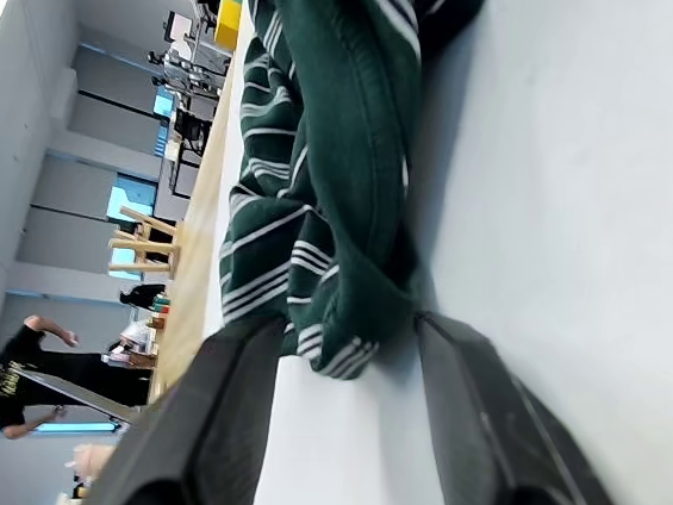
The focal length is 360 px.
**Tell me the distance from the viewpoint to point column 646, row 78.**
0.073 m

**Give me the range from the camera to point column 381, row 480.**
0.101 m

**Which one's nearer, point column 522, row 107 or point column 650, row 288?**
point column 650, row 288

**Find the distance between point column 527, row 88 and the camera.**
0.091 m

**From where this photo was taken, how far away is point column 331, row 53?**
0.103 m

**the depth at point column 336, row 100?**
0.103 m

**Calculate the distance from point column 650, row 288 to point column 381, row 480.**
0.083 m

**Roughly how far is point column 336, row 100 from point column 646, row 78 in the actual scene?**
0.068 m

